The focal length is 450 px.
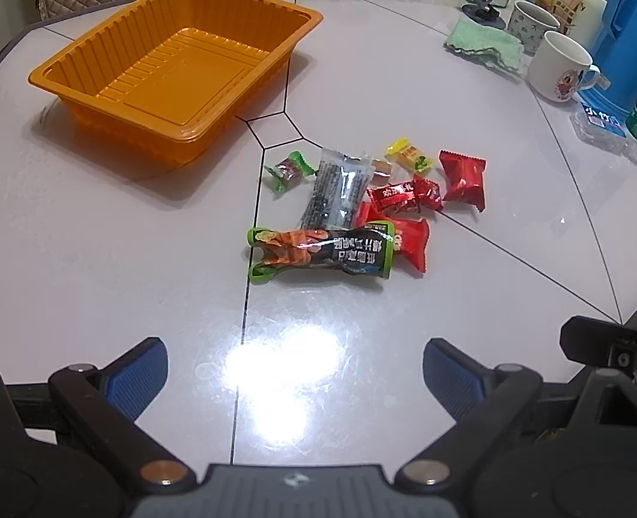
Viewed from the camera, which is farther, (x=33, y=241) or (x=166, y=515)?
(x=33, y=241)

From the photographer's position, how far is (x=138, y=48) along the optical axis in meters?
0.466

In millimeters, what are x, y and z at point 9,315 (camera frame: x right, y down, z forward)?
(-249, 50, 298)

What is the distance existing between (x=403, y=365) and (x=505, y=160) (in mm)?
290

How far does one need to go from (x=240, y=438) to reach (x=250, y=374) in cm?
4.8

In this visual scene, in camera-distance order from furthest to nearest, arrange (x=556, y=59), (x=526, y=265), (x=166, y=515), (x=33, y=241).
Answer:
(x=556, y=59)
(x=526, y=265)
(x=33, y=241)
(x=166, y=515)

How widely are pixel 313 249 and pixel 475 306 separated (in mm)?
154

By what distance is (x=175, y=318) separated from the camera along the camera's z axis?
1.072 ft

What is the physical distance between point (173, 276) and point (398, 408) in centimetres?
20.3

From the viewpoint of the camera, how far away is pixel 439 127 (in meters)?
0.495

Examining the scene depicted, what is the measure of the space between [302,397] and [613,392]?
254mm

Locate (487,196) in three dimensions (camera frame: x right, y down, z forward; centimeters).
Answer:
(17.9, -6.5, 44.8)

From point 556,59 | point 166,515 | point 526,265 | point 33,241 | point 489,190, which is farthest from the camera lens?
point 556,59

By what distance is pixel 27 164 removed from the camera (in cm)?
37.6

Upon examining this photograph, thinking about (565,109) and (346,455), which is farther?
(565,109)

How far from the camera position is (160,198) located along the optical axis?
14.99 inches

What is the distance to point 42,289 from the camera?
31.6 centimetres

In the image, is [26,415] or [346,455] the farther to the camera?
[346,455]

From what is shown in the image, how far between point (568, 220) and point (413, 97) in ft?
0.783

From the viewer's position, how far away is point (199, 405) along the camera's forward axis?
0.973 feet

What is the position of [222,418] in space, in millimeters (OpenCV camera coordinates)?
(-66, 112, 294)

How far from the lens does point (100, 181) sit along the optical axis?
0.379 meters

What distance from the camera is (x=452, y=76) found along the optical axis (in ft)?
1.841
